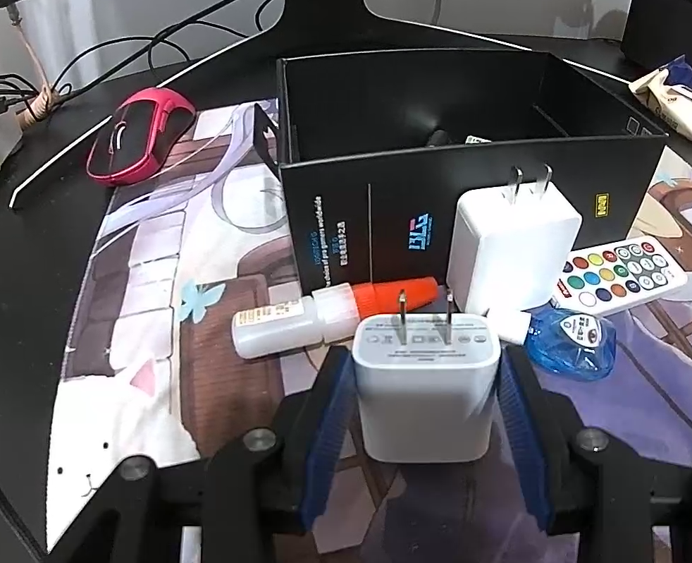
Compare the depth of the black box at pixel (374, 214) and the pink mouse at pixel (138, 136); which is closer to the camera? The black box is the nearer one.
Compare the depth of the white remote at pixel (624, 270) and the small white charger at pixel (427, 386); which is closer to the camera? The small white charger is the nearer one.
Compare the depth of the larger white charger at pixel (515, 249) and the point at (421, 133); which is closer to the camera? The larger white charger at pixel (515, 249) is the nearer one.
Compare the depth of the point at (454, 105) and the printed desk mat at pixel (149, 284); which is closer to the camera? The printed desk mat at pixel (149, 284) is the nearer one.
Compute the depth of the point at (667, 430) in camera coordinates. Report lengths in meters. Estimated at 0.132 m.
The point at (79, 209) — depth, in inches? About 10.2 in.
